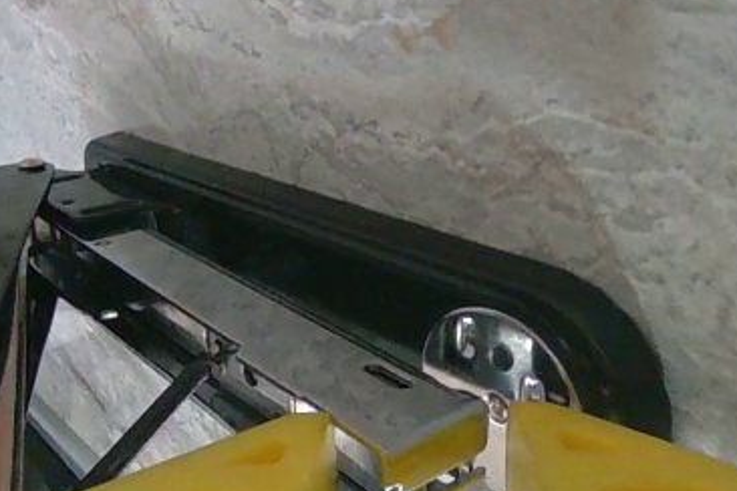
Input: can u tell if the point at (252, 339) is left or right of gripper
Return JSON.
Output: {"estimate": "left"}
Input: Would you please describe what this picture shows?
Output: Two yellow gripper fingers are at the bottom edge, close to a metal bar and a long black object with a rounded end, against a mottled grey and beige stone-like surface.
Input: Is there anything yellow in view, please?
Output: Yes, there is.
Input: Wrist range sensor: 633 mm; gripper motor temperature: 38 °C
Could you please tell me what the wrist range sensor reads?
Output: The wrist range sensor reads 633 mm.
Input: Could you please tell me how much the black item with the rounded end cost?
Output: I'm sorry, but its price can't be told from a photo.
